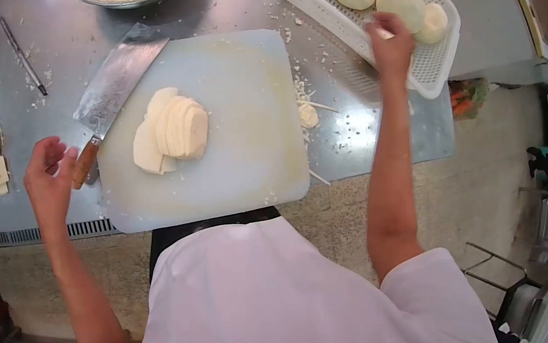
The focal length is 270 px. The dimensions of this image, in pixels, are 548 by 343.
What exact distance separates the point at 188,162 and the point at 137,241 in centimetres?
117.3

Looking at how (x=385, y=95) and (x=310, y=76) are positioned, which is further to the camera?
(x=310, y=76)

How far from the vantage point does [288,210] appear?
4.872 ft

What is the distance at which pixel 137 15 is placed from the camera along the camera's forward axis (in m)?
0.447

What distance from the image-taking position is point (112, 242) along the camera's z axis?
4.223ft

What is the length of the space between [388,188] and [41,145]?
1.630 ft

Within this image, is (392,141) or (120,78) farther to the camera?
(120,78)

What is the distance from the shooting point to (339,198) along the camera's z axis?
1.616 meters

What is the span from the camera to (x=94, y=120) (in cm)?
40.8

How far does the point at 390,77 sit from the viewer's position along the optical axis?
349 mm

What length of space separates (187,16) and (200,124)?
0.245 m

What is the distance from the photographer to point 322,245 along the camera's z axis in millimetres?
1640

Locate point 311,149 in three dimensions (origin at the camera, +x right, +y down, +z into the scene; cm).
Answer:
(7.6, -4.6, 55.5)

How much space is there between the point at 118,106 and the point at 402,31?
491mm

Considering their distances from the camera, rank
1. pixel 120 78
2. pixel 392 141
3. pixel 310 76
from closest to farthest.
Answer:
1. pixel 392 141
2. pixel 120 78
3. pixel 310 76

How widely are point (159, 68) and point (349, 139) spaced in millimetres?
416

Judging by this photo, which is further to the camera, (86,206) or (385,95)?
(86,206)

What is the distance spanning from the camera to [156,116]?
419 millimetres

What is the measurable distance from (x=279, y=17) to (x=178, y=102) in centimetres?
29.7

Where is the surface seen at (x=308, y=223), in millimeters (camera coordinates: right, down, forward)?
(206, 312, 1597)

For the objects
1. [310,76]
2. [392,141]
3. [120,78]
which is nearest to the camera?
[392,141]

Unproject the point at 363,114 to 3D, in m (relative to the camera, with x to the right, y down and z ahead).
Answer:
(0.205, -0.128, 0.586)

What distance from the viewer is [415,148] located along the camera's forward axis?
0.625m
